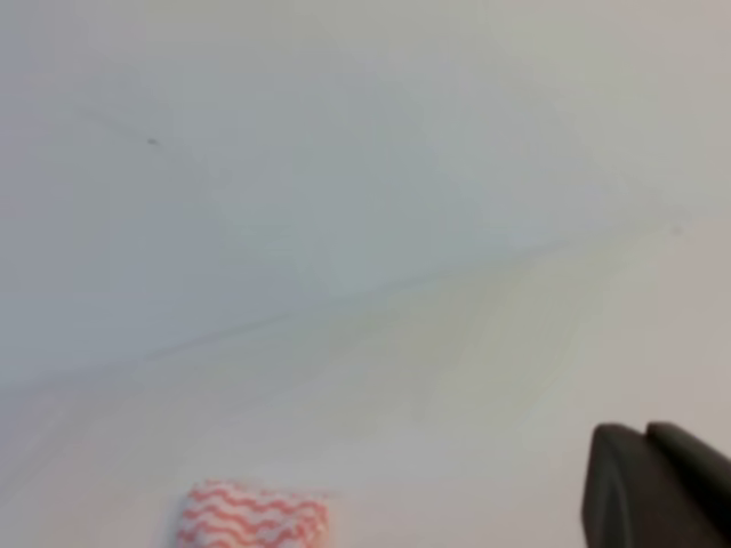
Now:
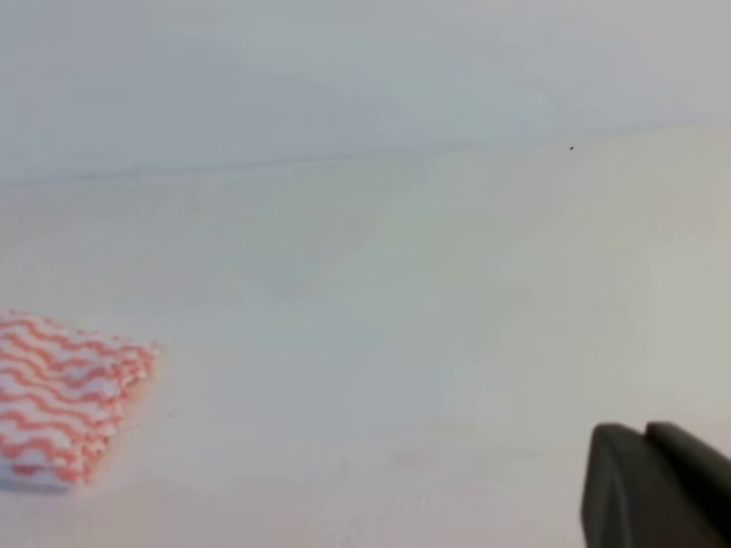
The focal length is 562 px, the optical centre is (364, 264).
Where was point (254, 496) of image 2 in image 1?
out of view
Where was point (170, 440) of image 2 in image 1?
out of view
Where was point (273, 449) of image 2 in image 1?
out of view
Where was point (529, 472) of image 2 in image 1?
out of view
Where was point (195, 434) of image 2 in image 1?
out of view
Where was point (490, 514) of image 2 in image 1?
out of view
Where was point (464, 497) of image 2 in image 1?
out of view
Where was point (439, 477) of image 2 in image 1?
out of view
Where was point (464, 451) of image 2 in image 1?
out of view
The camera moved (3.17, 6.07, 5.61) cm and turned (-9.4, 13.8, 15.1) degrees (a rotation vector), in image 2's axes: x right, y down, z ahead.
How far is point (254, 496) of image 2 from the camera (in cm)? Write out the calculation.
Same point in image 1: out of view, so can't triangulate
Depth ~ 27.2 cm
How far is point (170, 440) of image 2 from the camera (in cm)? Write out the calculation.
Same point in image 1: out of view, so can't triangulate
Depth ~ 29.8 cm
